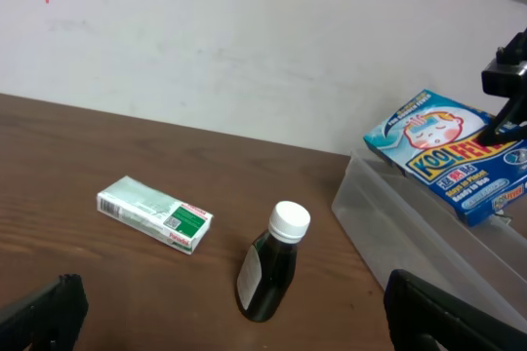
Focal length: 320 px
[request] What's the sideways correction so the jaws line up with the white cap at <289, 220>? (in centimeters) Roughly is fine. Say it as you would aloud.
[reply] right by five centimetres
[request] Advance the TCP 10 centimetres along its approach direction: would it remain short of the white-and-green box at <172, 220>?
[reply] yes
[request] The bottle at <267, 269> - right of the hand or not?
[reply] yes
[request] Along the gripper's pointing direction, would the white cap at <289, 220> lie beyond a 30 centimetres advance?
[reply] no
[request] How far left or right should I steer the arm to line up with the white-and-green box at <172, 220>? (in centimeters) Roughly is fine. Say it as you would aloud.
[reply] left by six centimetres
